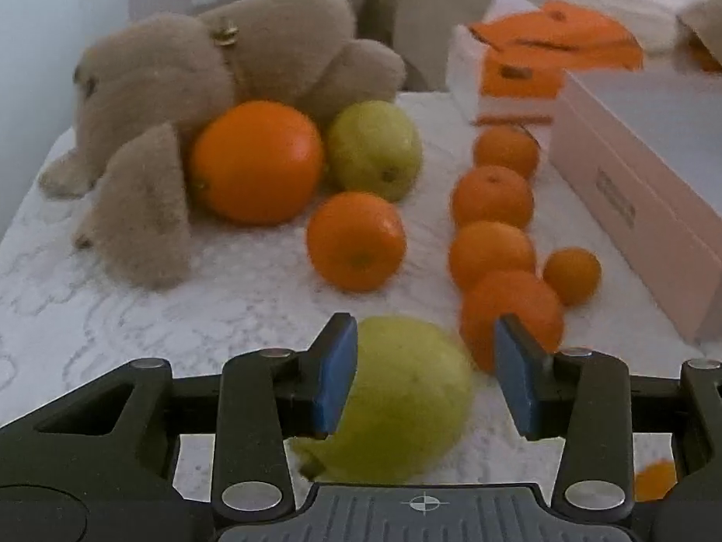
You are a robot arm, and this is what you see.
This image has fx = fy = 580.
width of the large orange @ (254, 166) more than 3cm?

Yes.

With the wrist camera held in place, toward which side should the plush toy be moved to centre it horizontally in the image?

Right.

What is the camera-frame offset (left/right, up/down, forward/back) of the plush toy @ (150, 85) relative to the large orange @ (254, 166)?

Left: 6.4cm, up: 4.6cm, back: 0.1cm.

